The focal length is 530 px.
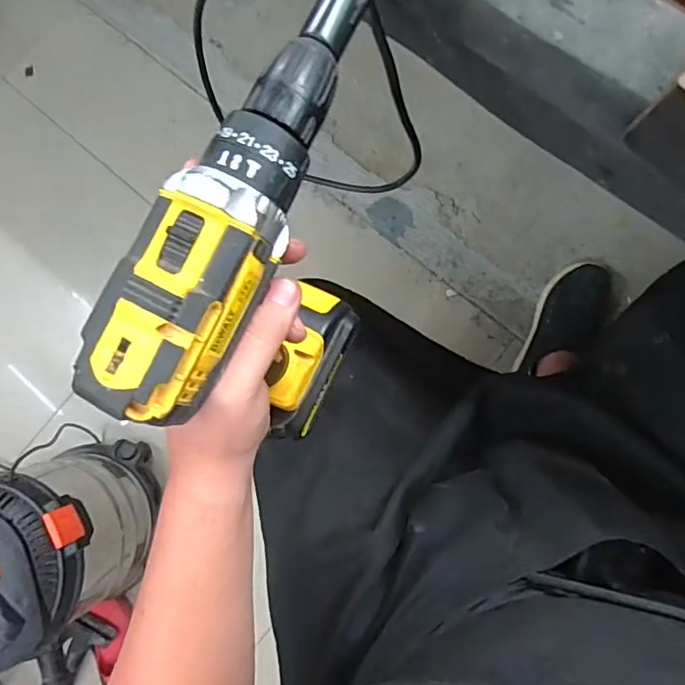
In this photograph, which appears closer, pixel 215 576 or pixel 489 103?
pixel 215 576

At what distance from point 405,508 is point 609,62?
0.333 meters

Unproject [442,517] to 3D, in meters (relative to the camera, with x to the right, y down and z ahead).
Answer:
(0.077, 0.133, 0.416)

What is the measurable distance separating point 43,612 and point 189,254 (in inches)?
27.99

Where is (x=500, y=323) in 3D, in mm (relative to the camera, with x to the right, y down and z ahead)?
(298, -36, 1021)

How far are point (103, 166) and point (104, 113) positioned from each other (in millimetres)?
128

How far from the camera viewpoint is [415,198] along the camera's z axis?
103.4cm

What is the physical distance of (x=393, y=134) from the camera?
3.466 ft

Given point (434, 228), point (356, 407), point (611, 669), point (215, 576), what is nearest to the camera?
point (611, 669)

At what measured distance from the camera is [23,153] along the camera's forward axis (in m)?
1.092

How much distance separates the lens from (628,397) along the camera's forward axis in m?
0.515

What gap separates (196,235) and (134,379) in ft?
0.218

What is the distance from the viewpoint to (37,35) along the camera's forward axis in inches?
44.92

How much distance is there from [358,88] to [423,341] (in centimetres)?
64.4

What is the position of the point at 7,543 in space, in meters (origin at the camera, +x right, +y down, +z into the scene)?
(-0.440, 0.264, 0.700)

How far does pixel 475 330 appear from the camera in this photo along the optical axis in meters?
1.037

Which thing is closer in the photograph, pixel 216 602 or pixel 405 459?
pixel 216 602

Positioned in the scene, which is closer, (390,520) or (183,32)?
(390,520)

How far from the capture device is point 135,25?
1112 millimetres

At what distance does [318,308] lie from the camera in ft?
1.264

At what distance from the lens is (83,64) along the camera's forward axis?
3.706 ft

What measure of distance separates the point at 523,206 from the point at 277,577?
81.9 cm

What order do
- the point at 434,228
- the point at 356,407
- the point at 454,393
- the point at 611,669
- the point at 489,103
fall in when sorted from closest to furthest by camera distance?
the point at 611,669
the point at 489,103
the point at 356,407
the point at 454,393
the point at 434,228
